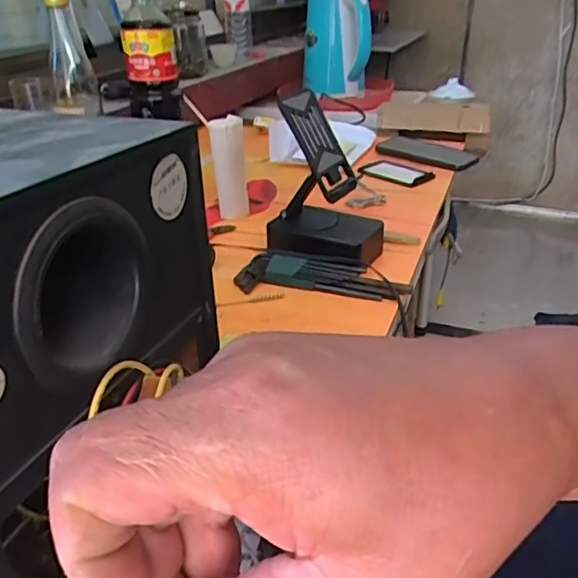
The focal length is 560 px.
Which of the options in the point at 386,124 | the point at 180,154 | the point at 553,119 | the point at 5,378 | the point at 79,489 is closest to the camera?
the point at 79,489

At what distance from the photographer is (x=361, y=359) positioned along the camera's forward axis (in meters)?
0.14

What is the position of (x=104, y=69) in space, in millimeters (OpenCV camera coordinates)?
(-331, -392, 1060)

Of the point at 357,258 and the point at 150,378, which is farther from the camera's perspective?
the point at 357,258

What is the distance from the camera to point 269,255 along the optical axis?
621 mm

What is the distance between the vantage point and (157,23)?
2.799 ft

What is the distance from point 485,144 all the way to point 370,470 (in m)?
1.05

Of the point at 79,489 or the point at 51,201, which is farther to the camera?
the point at 51,201

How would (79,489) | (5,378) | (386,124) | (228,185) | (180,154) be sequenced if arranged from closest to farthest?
(79,489)
(5,378)
(180,154)
(228,185)
(386,124)

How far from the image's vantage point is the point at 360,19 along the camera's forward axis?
1.36m

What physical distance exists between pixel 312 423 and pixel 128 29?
849 millimetres

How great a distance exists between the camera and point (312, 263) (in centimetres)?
59.9

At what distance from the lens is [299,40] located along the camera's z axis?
1641 mm

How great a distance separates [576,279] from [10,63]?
153.3 cm

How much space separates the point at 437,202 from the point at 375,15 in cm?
122.0

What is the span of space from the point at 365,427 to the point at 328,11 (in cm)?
140.0

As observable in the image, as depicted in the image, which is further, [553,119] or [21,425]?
[553,119]

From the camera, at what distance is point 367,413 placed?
0.12 m

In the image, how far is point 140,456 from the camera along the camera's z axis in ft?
0.40

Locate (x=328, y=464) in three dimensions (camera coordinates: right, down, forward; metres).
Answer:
(0.008, 0.037, 0.117)

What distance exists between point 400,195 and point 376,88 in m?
0.82

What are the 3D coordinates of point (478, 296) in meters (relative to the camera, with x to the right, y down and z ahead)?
(0.508, 0.021, 1.497)

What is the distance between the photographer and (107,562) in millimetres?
129
